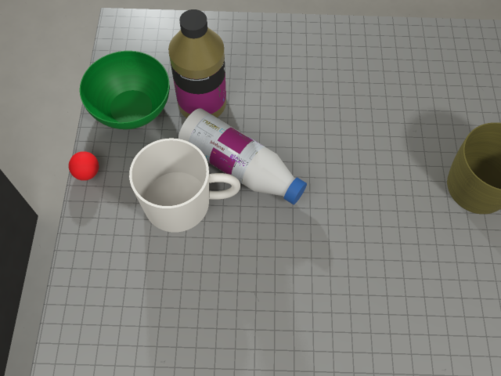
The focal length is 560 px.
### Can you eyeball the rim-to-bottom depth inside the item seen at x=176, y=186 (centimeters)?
7.0

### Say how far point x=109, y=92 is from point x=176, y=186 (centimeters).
16.8

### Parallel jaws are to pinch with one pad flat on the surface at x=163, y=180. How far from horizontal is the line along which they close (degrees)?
89

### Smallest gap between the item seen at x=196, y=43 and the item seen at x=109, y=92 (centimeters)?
0.5

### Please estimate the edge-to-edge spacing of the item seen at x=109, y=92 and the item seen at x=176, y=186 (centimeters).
5.5

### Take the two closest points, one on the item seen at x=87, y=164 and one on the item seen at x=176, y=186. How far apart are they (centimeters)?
6.1

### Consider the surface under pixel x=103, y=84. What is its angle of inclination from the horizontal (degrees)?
53

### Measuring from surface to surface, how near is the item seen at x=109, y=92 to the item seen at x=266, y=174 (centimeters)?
3.9

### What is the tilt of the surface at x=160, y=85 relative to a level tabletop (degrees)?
55

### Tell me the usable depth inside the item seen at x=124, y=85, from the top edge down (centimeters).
4.6

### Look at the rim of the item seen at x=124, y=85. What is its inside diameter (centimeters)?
10.8

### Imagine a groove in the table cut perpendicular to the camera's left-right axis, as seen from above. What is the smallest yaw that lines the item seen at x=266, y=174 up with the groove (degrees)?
57

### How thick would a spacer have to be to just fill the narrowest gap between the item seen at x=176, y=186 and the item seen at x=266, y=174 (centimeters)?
1.2

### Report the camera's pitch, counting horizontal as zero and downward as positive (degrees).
64

